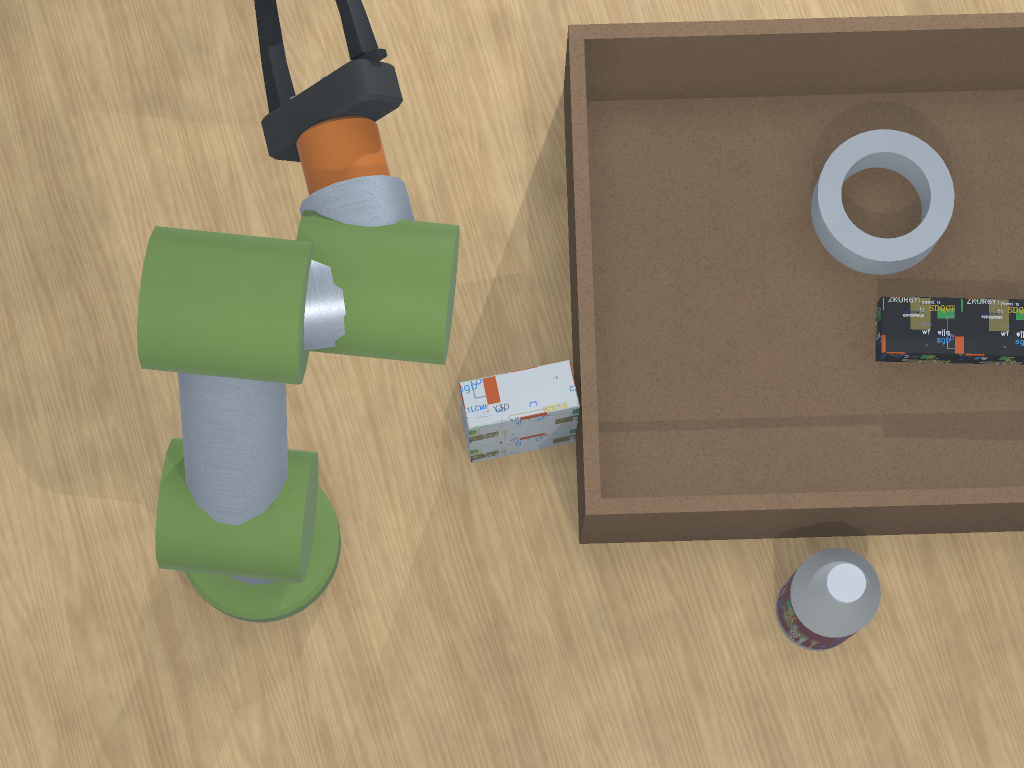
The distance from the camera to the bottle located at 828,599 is 1.98 metres.
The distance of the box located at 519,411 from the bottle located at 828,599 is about 0.28 metres.
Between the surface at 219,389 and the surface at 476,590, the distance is 0.43 metres.
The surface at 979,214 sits 2.21 metres from the camera.
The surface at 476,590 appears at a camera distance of 2.15 metres.
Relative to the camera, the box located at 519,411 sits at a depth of 2.01 metres.
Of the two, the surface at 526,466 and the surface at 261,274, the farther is the surface at 526,466.
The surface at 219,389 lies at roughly 1.80 metres from the camera.
